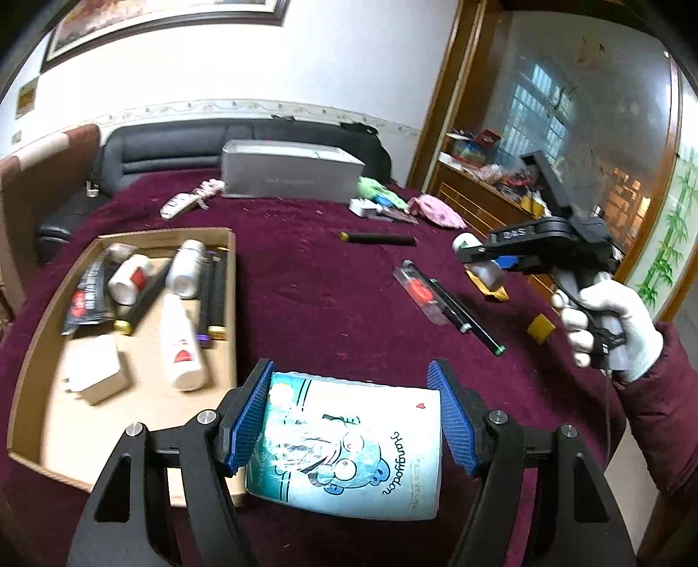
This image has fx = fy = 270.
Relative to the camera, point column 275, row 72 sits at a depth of 115 centimetres.
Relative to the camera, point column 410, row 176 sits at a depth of 168 centimetres.
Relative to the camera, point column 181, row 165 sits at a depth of 108 centimetres.
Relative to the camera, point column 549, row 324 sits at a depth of 32 centimetres.
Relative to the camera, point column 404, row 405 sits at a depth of 9 centimetres.
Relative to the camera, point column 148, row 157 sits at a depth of 98 centimetres.
